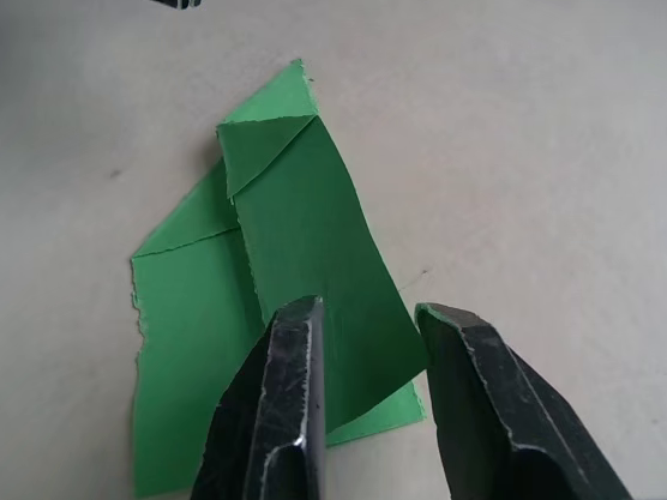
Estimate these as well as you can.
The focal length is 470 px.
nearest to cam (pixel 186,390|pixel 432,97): pixel 186,390
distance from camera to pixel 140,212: 0.166 metres
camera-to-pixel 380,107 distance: 0.178 metres
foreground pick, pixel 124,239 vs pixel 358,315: pixel 358,315
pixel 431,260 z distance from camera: 0.140 metres
